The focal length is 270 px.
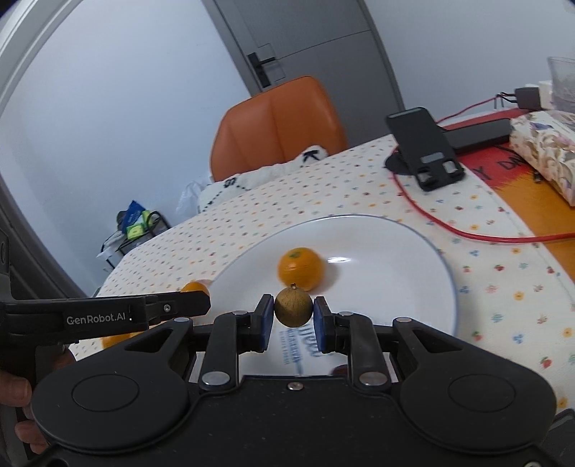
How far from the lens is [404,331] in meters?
0.08

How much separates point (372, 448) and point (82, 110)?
227.5 cm

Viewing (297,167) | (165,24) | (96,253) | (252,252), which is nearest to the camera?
(252,252)

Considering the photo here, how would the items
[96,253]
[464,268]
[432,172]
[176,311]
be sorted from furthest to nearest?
[96,253]
[432,172]
[464,268]
[176,311]

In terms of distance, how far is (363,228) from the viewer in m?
0.22

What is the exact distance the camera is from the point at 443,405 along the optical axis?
0.140 ft

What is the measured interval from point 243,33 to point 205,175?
98.3 cm

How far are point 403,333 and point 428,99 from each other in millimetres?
1447

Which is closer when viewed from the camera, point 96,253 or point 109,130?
point 109,130

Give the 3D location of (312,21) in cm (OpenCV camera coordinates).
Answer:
(10.3, -127.3, 120.6)

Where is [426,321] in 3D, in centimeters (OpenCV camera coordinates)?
(7.9, 5.1, 14.3)

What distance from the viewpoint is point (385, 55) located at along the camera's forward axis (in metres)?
1.31

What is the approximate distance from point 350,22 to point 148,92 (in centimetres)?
134.2

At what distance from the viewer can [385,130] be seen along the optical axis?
160.8cm

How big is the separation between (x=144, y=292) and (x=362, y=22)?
1745mm

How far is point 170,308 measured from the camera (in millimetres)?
151

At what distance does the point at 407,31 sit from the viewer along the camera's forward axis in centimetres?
93.5

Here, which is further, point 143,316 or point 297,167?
point 297,167

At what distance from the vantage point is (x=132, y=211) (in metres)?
1.75

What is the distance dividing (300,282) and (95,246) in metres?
2.59

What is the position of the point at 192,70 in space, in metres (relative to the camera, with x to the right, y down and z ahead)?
(-0.636, -1.032, 1.337)

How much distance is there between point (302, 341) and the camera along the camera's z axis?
7.65 inches

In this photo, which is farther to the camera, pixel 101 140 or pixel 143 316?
pixel 101 140
